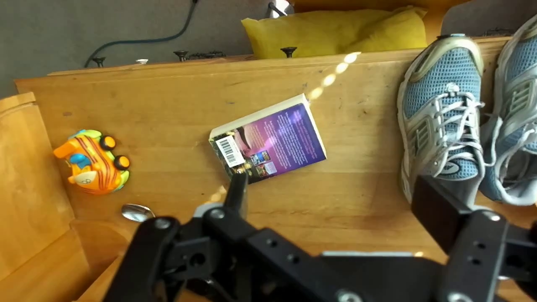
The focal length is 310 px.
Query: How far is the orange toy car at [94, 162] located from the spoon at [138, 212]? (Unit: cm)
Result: About 13.2 centimeters, straight-line.
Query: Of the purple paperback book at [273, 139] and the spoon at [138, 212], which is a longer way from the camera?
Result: Probably the spoon.
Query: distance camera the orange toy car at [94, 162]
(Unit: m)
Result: Looks like 0.539 meters.
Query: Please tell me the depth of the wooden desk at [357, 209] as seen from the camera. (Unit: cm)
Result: Roughly 55.0 centimeters.
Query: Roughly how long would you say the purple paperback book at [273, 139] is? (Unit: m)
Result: Approximately 0.169 meters.
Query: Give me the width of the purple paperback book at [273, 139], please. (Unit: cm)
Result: I'd say 11.1 centimeters.
